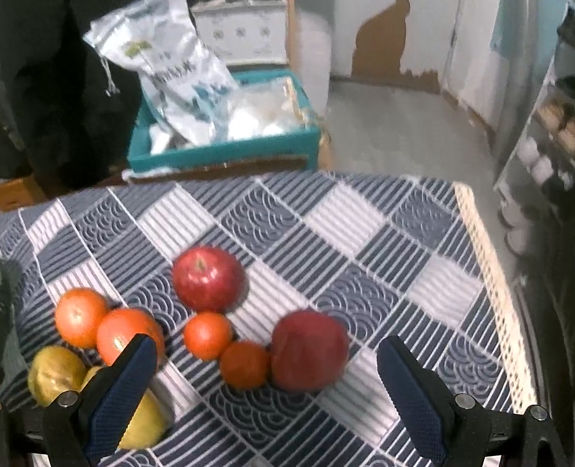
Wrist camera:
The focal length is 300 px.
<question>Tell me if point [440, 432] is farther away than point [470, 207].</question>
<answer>No</answer>
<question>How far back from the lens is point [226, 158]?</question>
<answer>It's 500 millimeters away.</answer>
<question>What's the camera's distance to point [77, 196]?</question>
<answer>Roughly 357 millimeters.</answer>
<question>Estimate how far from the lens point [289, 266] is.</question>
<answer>I'd estimate 326 millimeters.</answer>
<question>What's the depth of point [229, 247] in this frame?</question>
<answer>Depth: 337 millimeters.</answer>
